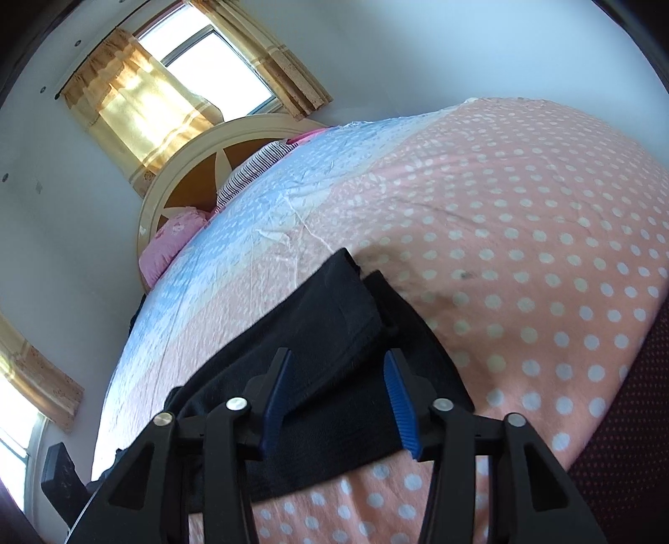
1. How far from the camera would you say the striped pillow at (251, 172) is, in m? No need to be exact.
1.38 metres.
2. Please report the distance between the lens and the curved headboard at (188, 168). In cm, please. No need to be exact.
149 centimetres.
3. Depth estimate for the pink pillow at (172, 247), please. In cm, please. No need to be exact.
133 centimetres.
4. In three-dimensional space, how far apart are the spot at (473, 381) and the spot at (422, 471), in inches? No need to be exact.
2 inches.
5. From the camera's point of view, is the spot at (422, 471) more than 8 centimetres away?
Yes.
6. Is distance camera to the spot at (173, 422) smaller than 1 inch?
No.
